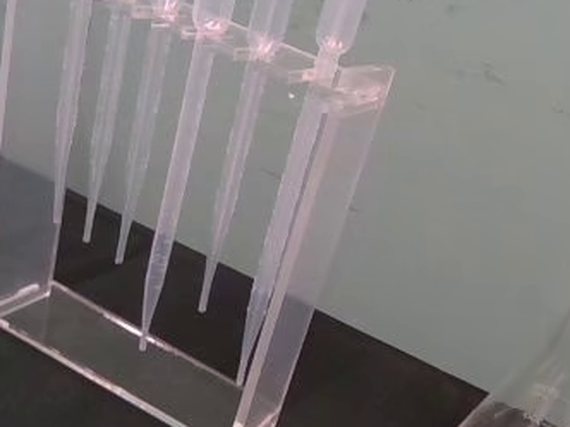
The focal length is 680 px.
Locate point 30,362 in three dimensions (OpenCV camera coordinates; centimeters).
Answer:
(-12.3, 7.3, 34.3)

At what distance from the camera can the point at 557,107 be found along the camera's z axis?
598 mm

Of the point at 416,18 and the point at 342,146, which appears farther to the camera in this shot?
the point at 416,18

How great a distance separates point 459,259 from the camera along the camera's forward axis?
0.679m

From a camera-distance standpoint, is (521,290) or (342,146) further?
(521,290)

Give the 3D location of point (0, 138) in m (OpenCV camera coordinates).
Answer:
(-0.124, -0.033, 0.320)

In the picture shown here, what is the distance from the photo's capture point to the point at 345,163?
27.4 centimetres

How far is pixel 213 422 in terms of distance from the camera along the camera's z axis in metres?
0.330

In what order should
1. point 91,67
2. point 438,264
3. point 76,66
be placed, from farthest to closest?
point 91,67 > point 438,264 > point 76,66

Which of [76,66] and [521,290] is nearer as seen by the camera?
[76,66]

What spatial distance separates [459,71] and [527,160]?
0.106 meters

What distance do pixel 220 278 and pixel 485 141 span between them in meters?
0.314

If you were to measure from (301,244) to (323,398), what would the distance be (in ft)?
0.471

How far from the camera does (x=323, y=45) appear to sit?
0.256 meters

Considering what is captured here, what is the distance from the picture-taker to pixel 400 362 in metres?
0.419

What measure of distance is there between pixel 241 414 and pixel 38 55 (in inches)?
7.04

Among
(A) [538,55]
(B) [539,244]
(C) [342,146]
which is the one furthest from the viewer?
(B) [539,244]

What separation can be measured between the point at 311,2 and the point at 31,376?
18.55 inches

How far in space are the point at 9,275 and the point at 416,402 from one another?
0.230 metres

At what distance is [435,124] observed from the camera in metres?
0.655

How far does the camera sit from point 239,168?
11.00 inches

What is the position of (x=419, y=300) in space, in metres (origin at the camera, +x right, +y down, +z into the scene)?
(0.145, 0.094, 0.711)

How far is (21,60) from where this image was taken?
0.309 metres
